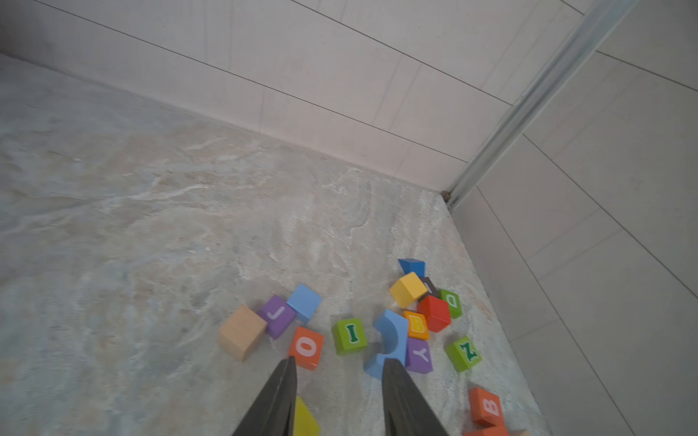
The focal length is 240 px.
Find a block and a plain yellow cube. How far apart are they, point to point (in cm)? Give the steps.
Block: pixel (241, 332), depth ≈ 21.6 cm
Plain yellow cube: pixel (408, 288), depth ≈ 31.4 cm
Difference across the image ≈ 17.6 cm
Depth difference = 31.4 − 21.6 = 9.8 cm
Distance = √(difference across the image² + depth difference²) = √(17.6² + 9.8²) = 20.1 cm
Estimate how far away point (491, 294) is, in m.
0.474
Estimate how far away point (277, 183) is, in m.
0.402
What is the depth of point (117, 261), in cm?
24.7
